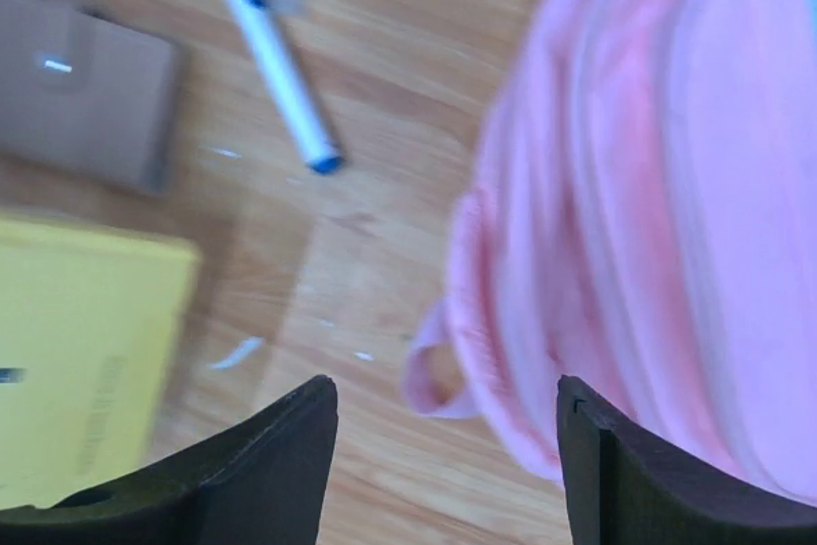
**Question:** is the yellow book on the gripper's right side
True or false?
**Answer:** false

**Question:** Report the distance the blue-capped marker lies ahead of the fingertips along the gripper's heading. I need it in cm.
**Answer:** Around 18.4 cm to go.

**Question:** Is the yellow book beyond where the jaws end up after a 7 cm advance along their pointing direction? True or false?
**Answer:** false

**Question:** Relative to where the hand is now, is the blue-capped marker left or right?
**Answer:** left

